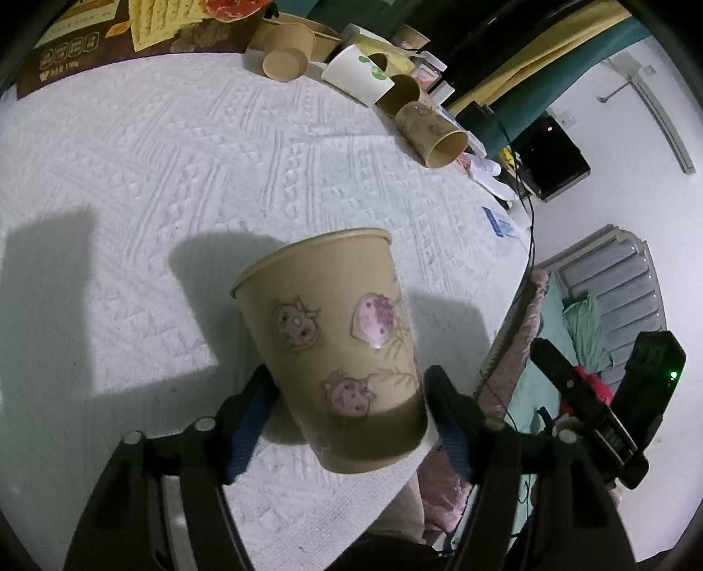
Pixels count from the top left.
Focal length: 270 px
How far off is the spot at (290, 80) from whoever took this picture, in inches? 9 in.
How much distance separates the camera from the spot at (498, 232), in inches? 15 in.
Compare the depth of the spot at (580, 328) and the spot at (144, 194); which is closer to the camera? The spot at (144, 194).
Estimate the distance between the camera and the spot at (215, 266). Use inches. 5 in.
What distance separates the spot at (215, 266) from the spot at (290, 80), in inches? 11 in.
